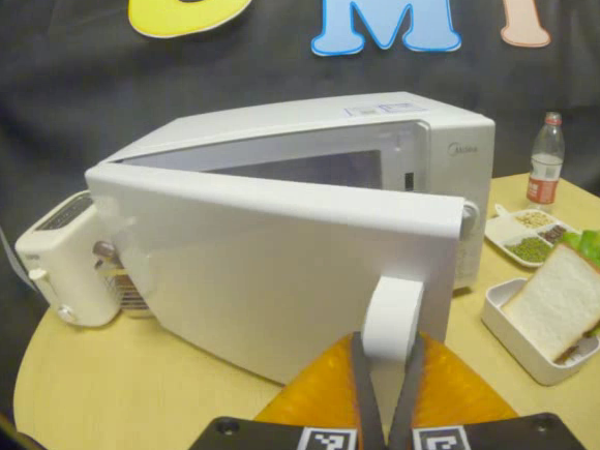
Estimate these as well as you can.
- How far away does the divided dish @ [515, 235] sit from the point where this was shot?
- roughly 19.5 inches
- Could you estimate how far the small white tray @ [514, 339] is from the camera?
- roughly 11.7 inches
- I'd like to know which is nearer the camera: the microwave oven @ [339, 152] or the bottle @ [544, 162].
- the microwave oven
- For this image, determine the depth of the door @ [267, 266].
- roughly 7.4 inches
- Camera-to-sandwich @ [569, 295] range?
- roughly 10.1 inches
